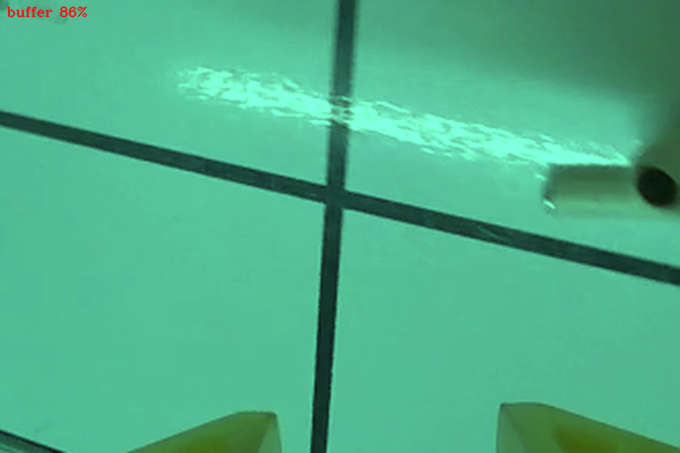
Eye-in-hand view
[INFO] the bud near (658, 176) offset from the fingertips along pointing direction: 3.7 cm
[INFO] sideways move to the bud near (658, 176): Right 4.0 cm
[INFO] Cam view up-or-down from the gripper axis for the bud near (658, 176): Up
